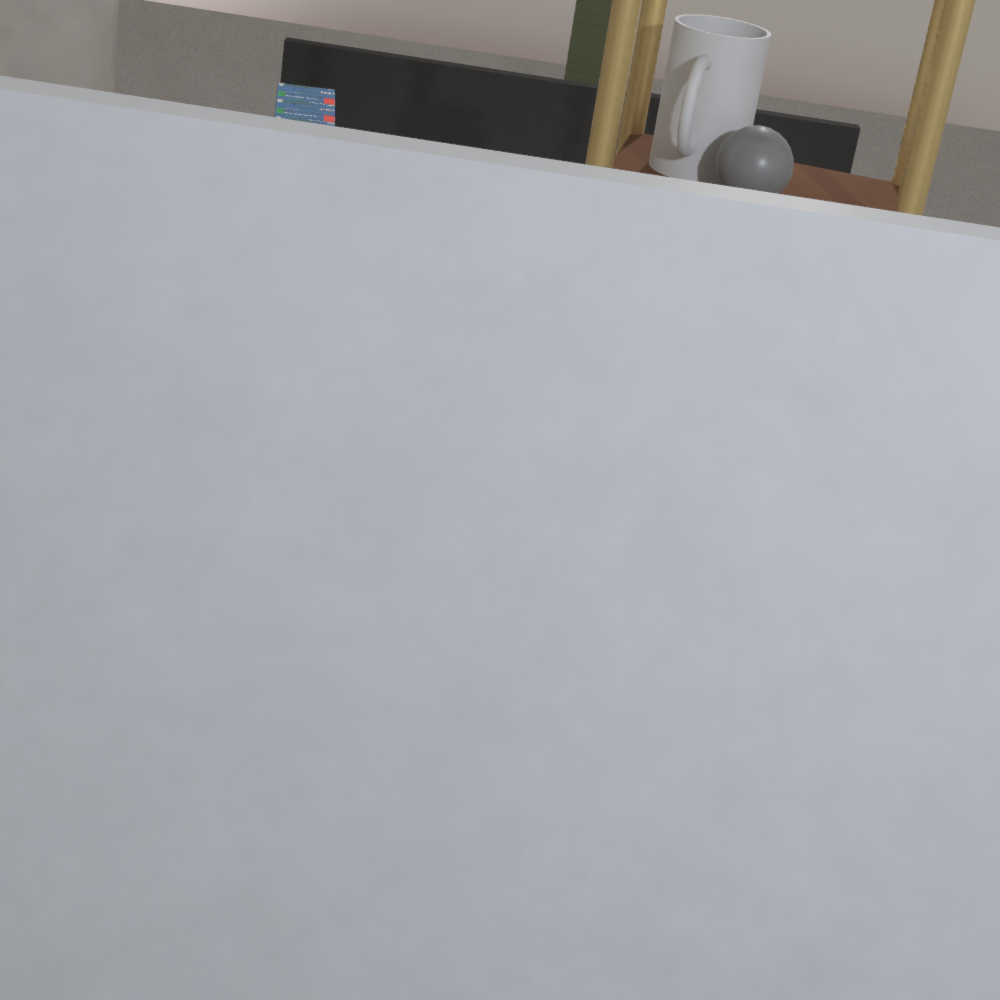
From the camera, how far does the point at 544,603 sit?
86.2 cm

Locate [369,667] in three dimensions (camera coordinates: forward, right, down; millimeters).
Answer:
(880, -60, 77)

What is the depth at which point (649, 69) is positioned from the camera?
5.022ft

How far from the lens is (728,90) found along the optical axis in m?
1.42

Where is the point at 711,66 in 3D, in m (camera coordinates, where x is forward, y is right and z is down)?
(1.409, 0.156, -0.319)

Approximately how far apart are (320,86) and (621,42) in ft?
3.31

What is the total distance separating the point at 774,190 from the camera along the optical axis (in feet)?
4.58

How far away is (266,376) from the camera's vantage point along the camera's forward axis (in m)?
0.82

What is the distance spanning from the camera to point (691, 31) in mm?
1407

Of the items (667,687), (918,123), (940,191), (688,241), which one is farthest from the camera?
(940,191)

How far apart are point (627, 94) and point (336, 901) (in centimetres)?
82.3

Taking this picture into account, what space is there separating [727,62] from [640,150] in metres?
0.13

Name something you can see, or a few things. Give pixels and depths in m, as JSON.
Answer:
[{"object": "mug", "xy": [706, 93], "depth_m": 1.417}]

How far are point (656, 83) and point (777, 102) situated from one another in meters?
0.38

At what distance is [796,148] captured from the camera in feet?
7.52

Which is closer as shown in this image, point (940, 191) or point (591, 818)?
point (591, 818)

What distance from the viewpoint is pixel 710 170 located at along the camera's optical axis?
4.731ft

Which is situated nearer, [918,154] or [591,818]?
[591,818]
